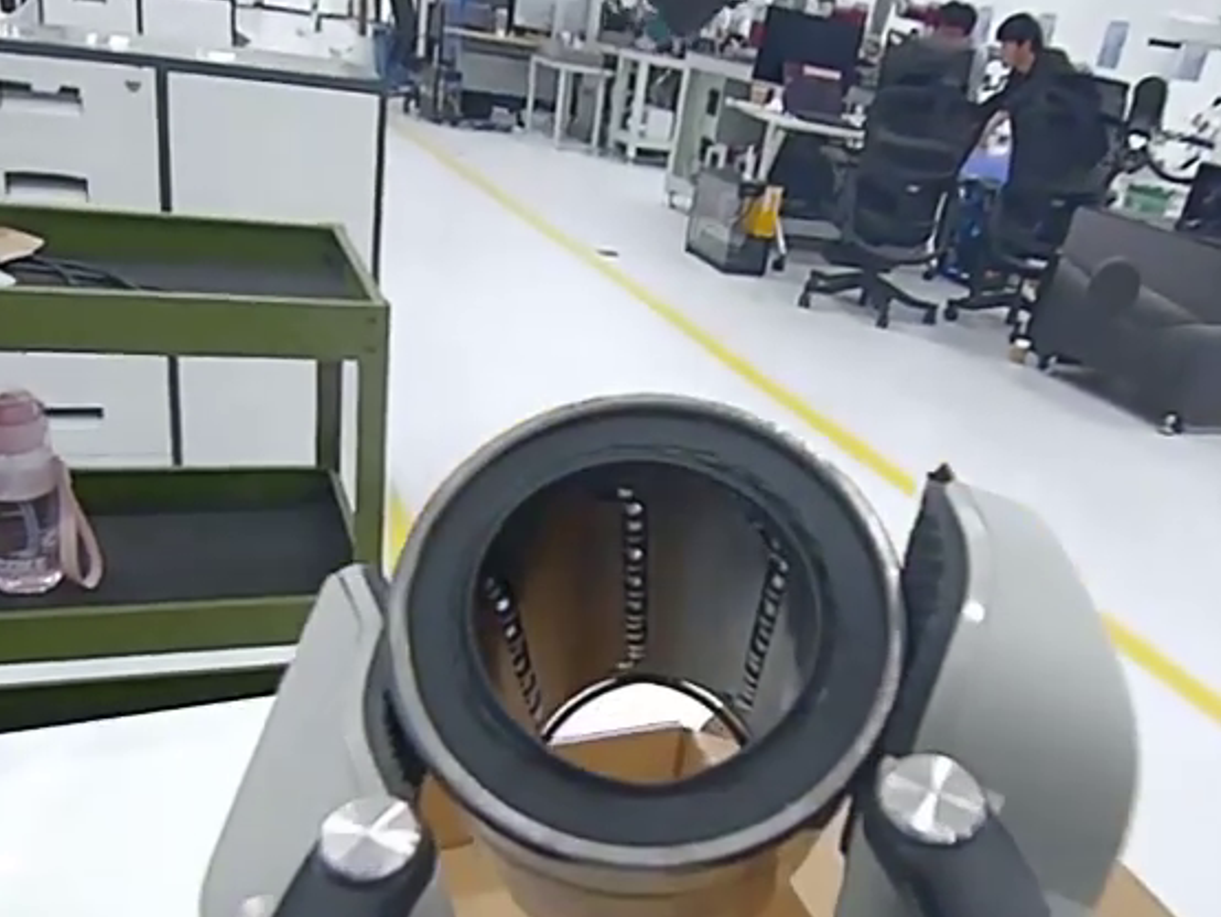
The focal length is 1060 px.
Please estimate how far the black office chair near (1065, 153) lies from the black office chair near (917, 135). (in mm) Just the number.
575

